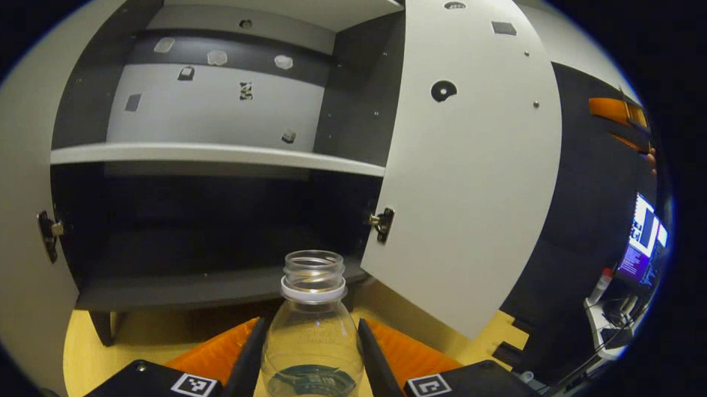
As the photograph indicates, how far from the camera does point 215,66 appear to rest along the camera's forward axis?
1.221ft

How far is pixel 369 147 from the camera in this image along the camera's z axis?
0.423 metres

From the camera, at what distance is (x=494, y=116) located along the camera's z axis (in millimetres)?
240

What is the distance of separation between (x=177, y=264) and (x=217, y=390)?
29.5 centimetres

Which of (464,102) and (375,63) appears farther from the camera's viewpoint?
(375,63)

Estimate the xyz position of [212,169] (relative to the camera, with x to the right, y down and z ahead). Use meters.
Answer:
(-0.273, -0.072, 0.408)

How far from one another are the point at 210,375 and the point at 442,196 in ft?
0.997

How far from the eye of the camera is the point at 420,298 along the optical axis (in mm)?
297

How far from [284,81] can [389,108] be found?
0.266 m

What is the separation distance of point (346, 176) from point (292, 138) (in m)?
0.191

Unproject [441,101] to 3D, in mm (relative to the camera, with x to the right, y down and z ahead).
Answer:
(128, -156, 298)

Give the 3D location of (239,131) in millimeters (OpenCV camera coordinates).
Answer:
(-237, -169, 453)

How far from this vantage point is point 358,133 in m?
0.446

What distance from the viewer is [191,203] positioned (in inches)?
15.57

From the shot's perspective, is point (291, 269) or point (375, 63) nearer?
point (291, 269)

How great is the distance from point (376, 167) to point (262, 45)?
42.1cm

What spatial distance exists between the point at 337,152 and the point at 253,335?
0.438 m

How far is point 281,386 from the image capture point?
3.56 inches

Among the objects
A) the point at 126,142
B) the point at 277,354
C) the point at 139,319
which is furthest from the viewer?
the point at 126,142

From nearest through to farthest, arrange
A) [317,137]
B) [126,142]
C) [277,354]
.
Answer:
[277,354] < [126,142] < [317,137]

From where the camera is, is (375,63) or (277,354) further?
(375,63)

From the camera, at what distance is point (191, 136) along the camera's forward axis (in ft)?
1.289

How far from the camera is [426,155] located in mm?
317
